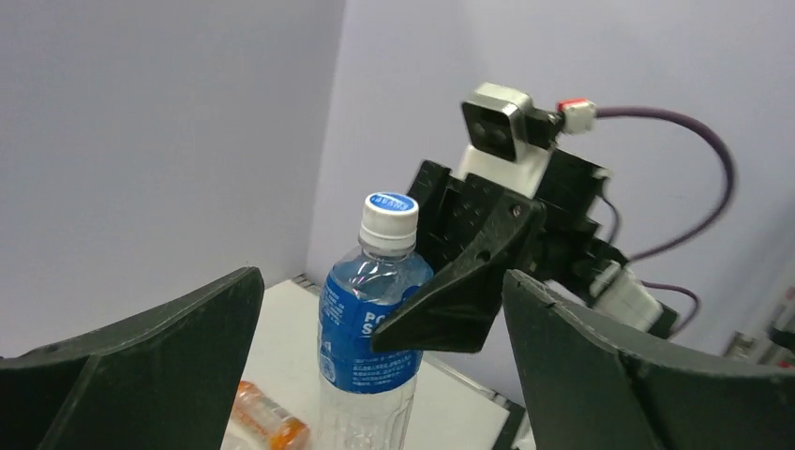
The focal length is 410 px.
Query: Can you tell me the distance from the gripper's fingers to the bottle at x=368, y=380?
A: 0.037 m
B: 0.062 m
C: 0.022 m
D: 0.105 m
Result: D
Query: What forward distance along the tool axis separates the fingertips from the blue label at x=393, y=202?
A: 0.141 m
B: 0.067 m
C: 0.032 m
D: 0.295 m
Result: B
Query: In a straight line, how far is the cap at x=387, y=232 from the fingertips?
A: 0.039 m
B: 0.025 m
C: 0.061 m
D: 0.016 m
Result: C
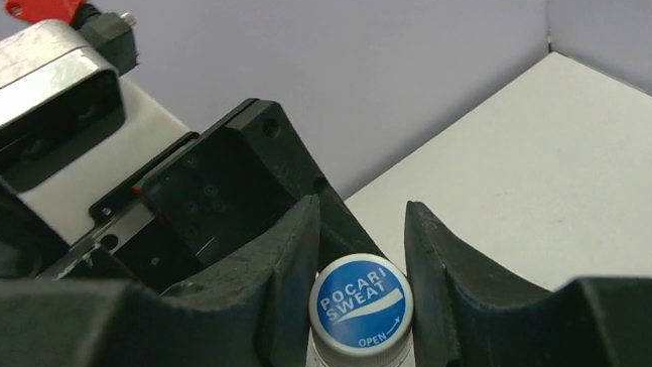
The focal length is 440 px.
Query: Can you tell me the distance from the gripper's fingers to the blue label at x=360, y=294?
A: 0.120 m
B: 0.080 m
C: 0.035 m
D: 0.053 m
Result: C
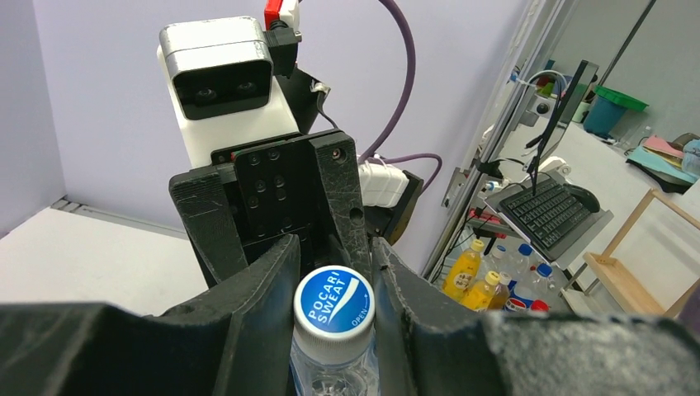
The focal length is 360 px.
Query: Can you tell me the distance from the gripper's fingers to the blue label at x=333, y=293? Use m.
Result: 0.026 m
